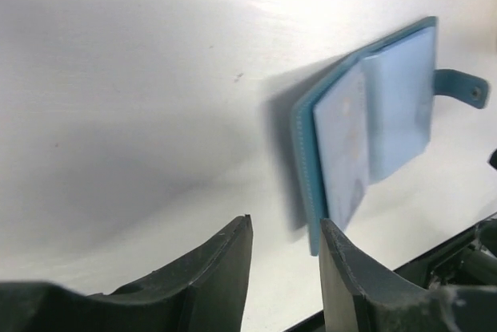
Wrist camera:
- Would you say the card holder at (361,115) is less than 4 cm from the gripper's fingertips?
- nope
